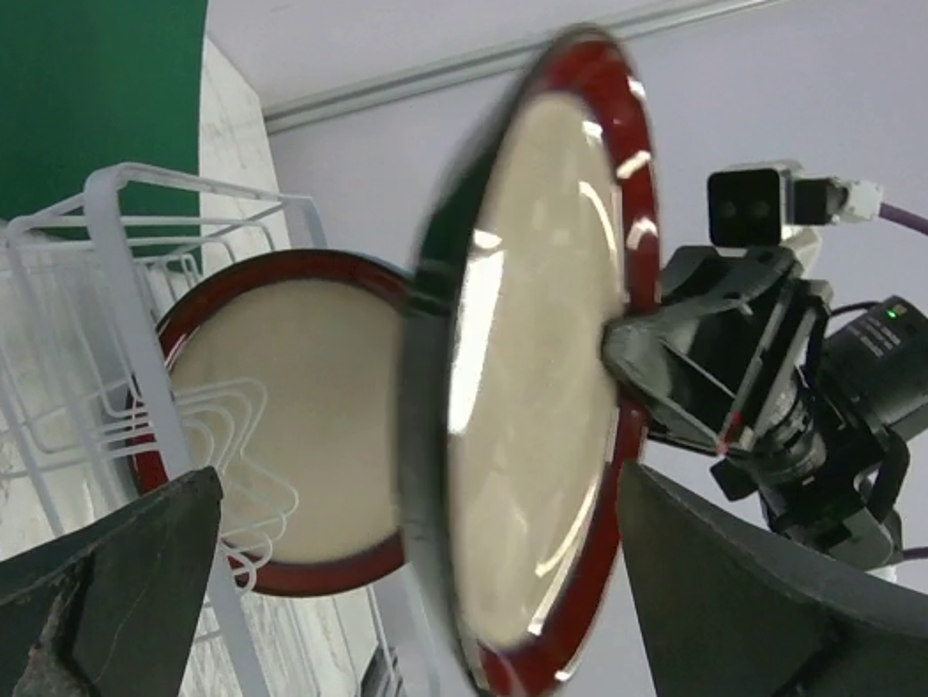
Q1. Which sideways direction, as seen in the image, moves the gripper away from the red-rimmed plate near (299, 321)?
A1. right

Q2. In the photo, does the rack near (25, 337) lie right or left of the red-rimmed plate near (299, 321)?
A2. left

